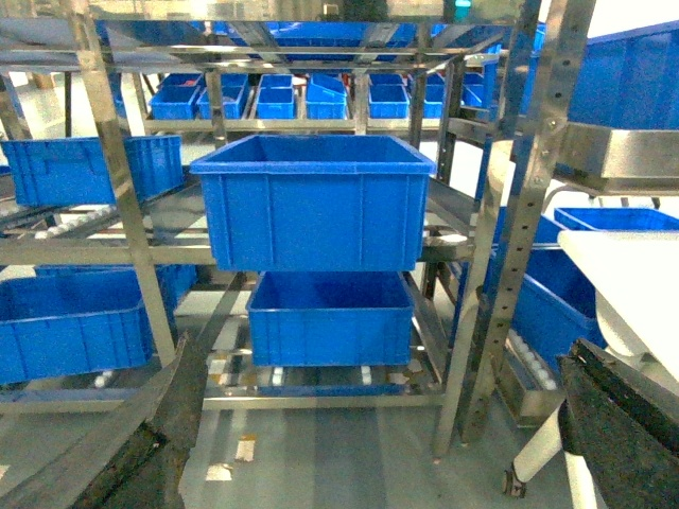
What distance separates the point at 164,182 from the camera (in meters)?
1.292

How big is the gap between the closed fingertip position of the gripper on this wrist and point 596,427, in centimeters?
4.5

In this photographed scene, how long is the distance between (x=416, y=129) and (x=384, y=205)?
2.739 ft

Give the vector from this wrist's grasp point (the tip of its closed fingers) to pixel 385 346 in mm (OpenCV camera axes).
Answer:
(91, 184, 990)

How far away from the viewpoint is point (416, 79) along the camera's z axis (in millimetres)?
1300

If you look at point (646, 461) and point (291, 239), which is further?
point (291, 239)

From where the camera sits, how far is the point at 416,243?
2.173 feet

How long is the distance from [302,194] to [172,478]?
0.537m

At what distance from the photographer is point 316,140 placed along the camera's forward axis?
1021 mm

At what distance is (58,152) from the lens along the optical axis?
1036 mm

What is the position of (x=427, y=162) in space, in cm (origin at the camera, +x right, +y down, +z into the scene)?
(11.5, -14.6, 61.1)

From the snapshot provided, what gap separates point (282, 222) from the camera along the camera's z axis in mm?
624

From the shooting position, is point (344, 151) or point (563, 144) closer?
point (563, 144)

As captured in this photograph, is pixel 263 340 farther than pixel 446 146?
No

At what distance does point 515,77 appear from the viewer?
26.48 inches

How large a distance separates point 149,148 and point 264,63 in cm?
39.9

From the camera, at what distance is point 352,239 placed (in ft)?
2.104

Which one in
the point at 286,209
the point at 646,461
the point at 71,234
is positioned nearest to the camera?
the point at 646,461

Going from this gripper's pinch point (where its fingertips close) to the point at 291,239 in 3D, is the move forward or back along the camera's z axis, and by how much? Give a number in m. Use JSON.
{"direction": "forward", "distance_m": 0.537}

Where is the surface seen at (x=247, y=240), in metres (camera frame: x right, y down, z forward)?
(-0.146, -0.037, 0.638)

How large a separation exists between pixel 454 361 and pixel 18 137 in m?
1.432

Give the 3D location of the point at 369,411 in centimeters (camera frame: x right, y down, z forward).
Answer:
(7.2, 45.3, 131.8)

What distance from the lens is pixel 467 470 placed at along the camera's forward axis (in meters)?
1.145

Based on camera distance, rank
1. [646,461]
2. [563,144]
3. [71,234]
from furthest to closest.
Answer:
[71,234]
[563,144]
[646,461]

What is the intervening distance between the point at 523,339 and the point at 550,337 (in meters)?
0.129

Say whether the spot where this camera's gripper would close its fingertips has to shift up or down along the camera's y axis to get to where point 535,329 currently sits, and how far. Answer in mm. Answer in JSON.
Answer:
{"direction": "down", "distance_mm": 136}

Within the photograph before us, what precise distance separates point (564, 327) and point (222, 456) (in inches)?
36.92
